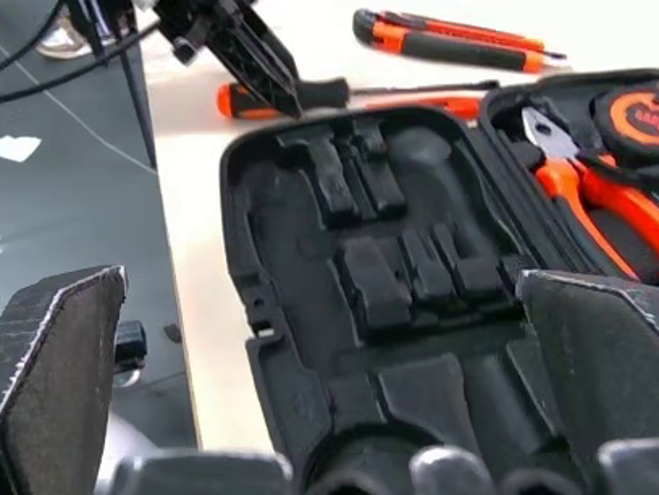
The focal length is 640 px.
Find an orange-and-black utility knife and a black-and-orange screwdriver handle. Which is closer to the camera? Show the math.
Orange-and-black utility knife: at (570, 183), depth ~ 31.6 cm
Black-and-orange screwdriver handle: at (430, 46), depth ~ 43.7 cm
Compare the depths: 31.6 < 43.7
Closer: orange-and-black utility knife
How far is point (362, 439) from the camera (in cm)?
24.5
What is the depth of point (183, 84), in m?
0.437
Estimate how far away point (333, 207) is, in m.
0.329
